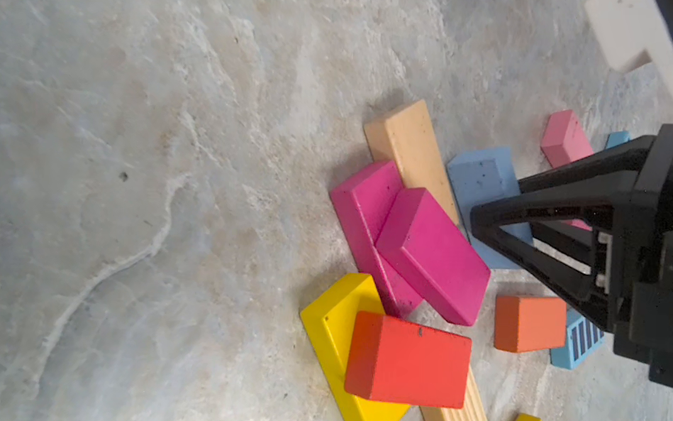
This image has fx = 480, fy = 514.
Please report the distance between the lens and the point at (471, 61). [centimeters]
The camera is 26.7 cm from the point at (471, 61).
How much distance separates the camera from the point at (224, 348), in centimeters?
Somewhere near 16.6 cm.
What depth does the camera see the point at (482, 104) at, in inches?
That's 10.7 in.
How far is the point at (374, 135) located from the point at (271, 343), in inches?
Roughly 3.7 in.
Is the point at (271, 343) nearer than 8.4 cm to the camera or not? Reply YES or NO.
NO
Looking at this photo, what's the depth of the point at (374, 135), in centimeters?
20.9 cm or so.
